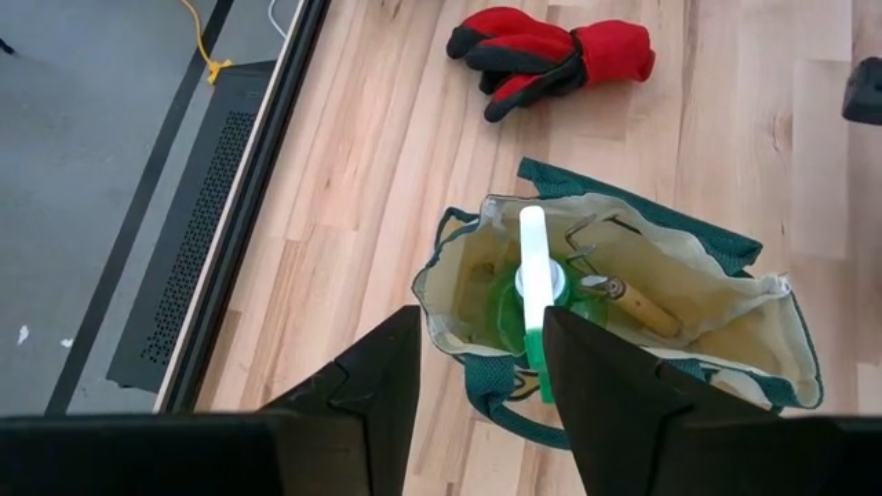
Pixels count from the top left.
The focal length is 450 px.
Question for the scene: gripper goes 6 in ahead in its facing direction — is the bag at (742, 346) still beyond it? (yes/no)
No
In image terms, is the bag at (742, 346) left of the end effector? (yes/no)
No
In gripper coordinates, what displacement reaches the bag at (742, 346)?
5.7 in to the right, 2.7 in down, 4.1 in forward
